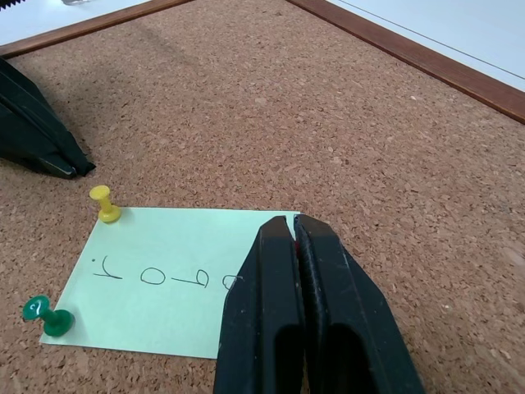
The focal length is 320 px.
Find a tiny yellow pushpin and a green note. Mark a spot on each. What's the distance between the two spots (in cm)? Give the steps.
Tiny yellow pushpin: at (110, 213), depth ~ 12.1 cm
Green note: at (152, 278), depth ~ 10.7 cm
Gap across the image ~ 3.0 cm
Depth gap = 12.1 - 10.7 = 1.4 cm
Straight-line distance = sqrt(gap across the image**2 + depth gap**2) = sqrt(3.0**2 + 1.4**2) = 3.3 cm
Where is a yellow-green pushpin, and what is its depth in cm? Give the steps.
Position in the image: (59, 320)
Edge pixels: (27, 302), (68, 330)
Size in pixels = sqrt((68 - 27)**2 + (330 - 302)**2) = 50 px
Actual size ~ 1.5 cm
Depth = focal length * actual size / size in pixels = 320 * 1.5 / 50 = 9.6 cm
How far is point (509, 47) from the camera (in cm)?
18.7
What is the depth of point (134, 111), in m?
0.165
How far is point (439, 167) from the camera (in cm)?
12.7
